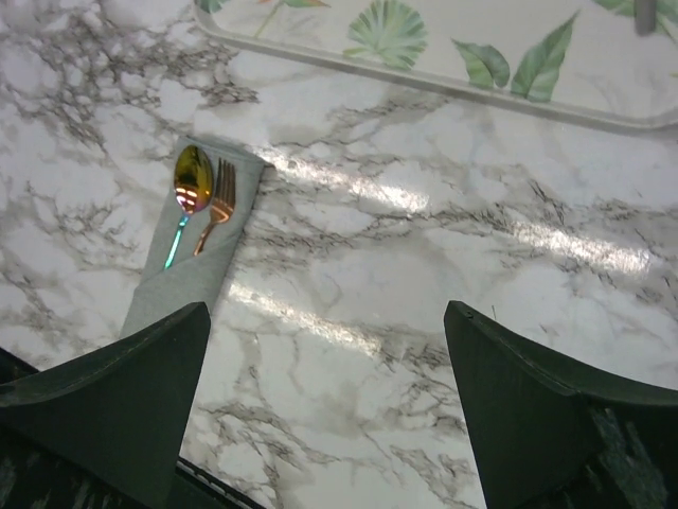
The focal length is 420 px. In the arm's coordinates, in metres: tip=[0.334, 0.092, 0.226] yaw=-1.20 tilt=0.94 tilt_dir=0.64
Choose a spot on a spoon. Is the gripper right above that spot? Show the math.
Spoon: pixel (192, 170)
Spot straight below the gripper: (421, 285)
Error right in the picture ≈ -0.205 m
Error up in the picture ≈ 0.108 m
Picture right, in the arm's axes = (cos(yaw), sin(yaw)) = (cos(-1.20), sin(-1.20)) = (0.362, -0.932)
Picture up, in the arm's axes = (-sin(yaw), cos(yaw)) = (0.932, 0.362)
Move = error right × picture right + error up × picture up = -0.205 × (0.362, -0.932) + 0.108 × (0.932, 0.362) = (0.026, 0.230) m
New position = tip + move = (0.334, 0.092) + (0.026, 0.230) = (0.360, 0.322) m
Length of the move = √(0.026² + 0.230²) = 0.231 m
Lined up (within 0.02 m)? 0.231 ≥ 0.02, so no
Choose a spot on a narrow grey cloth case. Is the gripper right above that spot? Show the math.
Narrow grey cloth case: pixel (194, 278)
Spot straight below the gripper: (421, 285)
Error right in the picture ≈ -0.212 m
Error up in the picture ≈ 0.007 m
Picture right, in the arm's axes = (cos(yaw), sin(yaw)) = (cos(-1.20), sin(-1.20)) = (0.362, -0.932)
Picture up, in the arm's axes = (-sin(yaw), cos(yaw)) = (0.932, 0.362)
Move = error right × picture right + error up × picture up = -0.212 × (0.362, -0.932) + 0.007 × (0.932, 0.362) = (-0.070, 0.200) m
New position = tip + move = (0.334, 0.092) + (-0.070, 0.200) = (0.264, 0.292) m
Length of the move = √((-0.070)² + 0.200²) = 0.212 m
Lined up (within 0.02 m)? 0.212 ≥ 0.02, so no
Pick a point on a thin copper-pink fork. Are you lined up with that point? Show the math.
Thin copper-pink fork: pixel (222, 207)
Spot straight below the gripper: (421, 285)
Error right in the picture ≈ -0.180 m
Error up in the picture ≈ 0.073 m
Picture right, in the arm's axes = (cos(yaw), sin(yaw)) = (cos(-1.20), sin(-1.20)) = (0.362, -0.932)
Picture up, in the arm's axes = (-sin(yaw), cos(yaw)) = (0.932, 0.362)
Move = error right × picture right + error up × picture up = -0.180 × (0.362, -0.932) + 0.073 × (0.932, 0.362) = (0.003, 0.194) m
New position = tip + move = (0.334, 0.092) + (0.003, 0.194) = (0.337, 0.286) m
Length of the move = √(0.003² + 0.194²) = 0.194 m
Lined up (within 0.02 m)? 0.194 ≥ 0.02, so no
